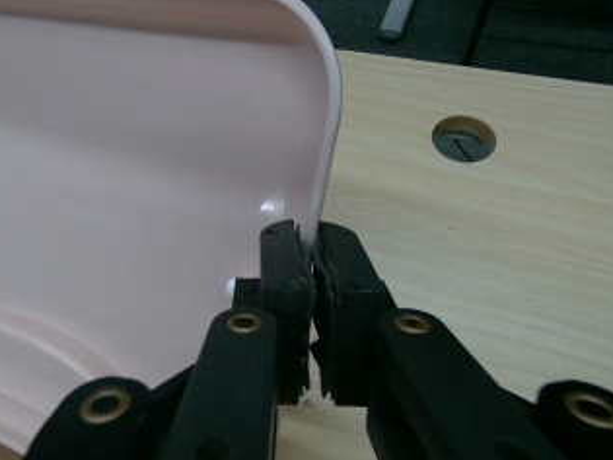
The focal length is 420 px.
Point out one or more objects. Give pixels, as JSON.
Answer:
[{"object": "round cable port", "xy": [464, 139]}]

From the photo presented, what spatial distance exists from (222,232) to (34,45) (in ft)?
0.375

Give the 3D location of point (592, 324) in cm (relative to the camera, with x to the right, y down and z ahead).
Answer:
(17.8, 5.9, 28.0)

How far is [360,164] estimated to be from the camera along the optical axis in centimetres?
35.0

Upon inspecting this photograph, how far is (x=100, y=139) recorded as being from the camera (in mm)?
170

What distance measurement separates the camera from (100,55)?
0.161 meters

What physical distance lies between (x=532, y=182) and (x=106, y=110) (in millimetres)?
302

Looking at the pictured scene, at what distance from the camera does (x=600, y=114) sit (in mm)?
362

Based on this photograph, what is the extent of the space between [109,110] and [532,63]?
1.416m

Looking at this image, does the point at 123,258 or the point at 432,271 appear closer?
the point at 123,258

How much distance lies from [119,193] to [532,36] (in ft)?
4.960

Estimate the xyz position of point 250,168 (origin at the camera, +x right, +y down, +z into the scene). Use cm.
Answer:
(-2.1, -2.2, 15.3)

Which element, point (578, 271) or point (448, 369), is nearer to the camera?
point (448, 369)

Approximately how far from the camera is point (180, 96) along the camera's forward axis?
0.518ft

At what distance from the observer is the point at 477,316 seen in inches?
11.24

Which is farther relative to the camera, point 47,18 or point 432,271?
point 432,271

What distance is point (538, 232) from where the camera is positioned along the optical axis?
0.313 metres

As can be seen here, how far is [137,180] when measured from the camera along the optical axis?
16.8 cm
